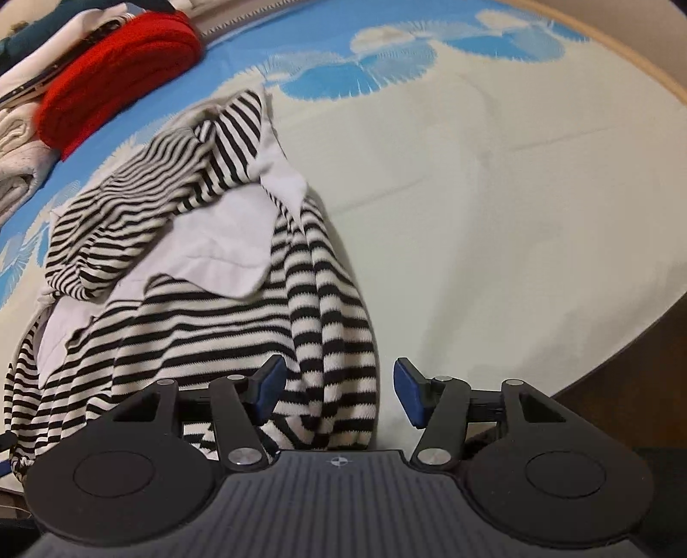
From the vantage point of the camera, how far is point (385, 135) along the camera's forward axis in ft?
1.003

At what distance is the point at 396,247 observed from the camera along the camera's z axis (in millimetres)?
236

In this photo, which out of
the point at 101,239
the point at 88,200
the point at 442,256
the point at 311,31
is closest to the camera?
the point at 442,256

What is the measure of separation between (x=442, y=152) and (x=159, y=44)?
86.1cm

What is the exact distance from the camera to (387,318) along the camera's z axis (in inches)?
8.29

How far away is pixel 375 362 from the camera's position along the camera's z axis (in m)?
0.197

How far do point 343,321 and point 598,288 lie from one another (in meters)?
0.187

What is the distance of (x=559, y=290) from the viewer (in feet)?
0.618

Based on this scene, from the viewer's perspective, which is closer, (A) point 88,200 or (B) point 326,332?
(B) point 326,332

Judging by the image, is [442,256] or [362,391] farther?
[442,256]

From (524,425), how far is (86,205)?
546 millimetres

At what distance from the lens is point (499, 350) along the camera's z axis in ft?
0.595

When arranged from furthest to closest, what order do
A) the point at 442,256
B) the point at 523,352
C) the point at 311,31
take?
the point at 311,31 → the point at 442,256 → the point at 523,352

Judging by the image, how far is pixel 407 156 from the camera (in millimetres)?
284

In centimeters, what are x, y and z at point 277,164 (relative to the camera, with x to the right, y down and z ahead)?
(-6.4, -12.4, 29.8)

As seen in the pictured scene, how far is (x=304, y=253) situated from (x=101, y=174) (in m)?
0.588

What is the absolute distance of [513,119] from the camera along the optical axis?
0.928 feet

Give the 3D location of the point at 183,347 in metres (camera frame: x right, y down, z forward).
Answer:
(-0.118, 0.043, 0.216)

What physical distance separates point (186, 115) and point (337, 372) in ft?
1.383

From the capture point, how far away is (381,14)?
0.564 m

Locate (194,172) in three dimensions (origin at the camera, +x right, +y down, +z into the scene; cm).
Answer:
(-16.2, -12.9, 31.2)

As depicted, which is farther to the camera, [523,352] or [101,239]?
[101,239]

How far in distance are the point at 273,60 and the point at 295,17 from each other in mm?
399
